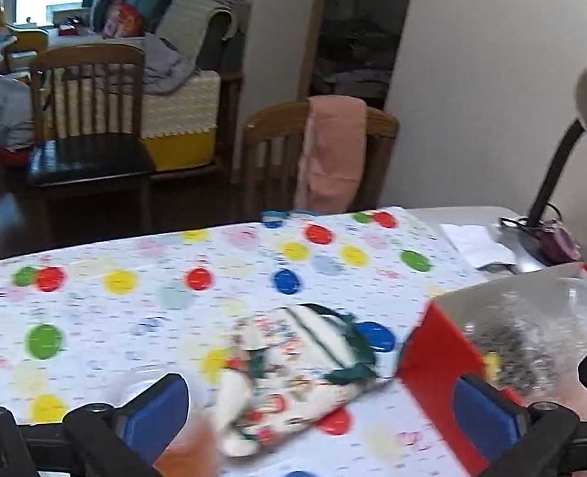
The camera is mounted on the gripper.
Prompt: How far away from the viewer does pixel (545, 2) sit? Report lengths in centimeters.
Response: 73.0

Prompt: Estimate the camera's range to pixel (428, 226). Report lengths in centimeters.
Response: 72.4

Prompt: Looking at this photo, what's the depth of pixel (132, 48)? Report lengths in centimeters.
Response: 152.0

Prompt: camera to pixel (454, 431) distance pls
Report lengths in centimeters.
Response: 38.2

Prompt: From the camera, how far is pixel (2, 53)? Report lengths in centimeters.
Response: 258.2

